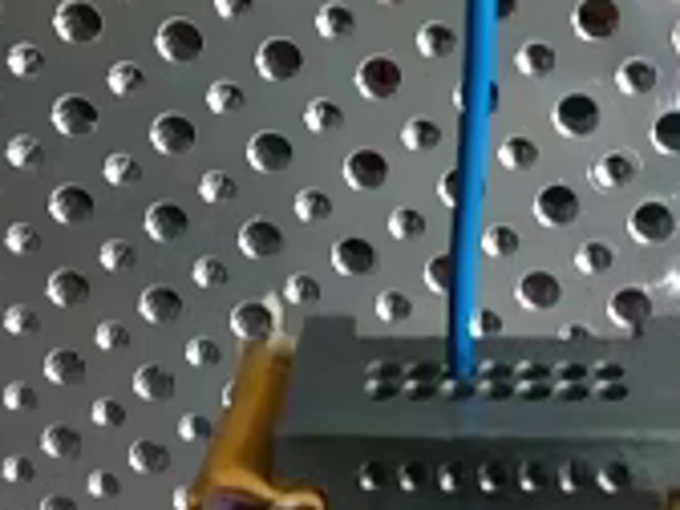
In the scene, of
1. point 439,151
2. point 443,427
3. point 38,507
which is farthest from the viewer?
point 38,507

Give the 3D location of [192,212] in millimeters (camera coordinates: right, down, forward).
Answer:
(-31, -9, 262)

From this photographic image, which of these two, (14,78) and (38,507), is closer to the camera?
(14,78)

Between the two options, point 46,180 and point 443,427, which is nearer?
point 443,427

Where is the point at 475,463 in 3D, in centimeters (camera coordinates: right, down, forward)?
(1.1, 1.8, 10.3)

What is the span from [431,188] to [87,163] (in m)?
0.072

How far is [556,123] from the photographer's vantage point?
0.241 m

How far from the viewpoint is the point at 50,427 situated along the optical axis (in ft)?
0.960

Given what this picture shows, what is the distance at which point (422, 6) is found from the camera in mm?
234

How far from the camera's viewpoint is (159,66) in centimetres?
24.9

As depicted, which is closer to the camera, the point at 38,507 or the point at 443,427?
the point at 443,427

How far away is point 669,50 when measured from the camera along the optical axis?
0.230 metres

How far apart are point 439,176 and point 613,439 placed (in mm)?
152

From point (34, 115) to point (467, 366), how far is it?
171mm

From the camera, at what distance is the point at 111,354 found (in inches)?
11.07

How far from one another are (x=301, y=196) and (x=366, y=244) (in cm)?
1.8

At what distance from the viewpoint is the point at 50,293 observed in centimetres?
27.7

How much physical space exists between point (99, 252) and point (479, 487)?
0.180 meters

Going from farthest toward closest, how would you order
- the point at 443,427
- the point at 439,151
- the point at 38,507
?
the point at 38,507 > the point at 439,151 > the point at 443,427

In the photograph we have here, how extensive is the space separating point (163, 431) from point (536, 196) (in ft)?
0.341

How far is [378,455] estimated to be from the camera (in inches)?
4.10

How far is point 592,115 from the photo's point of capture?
243mm

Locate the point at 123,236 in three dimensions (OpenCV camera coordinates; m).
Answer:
(-0.046, -0.004, 0.267)
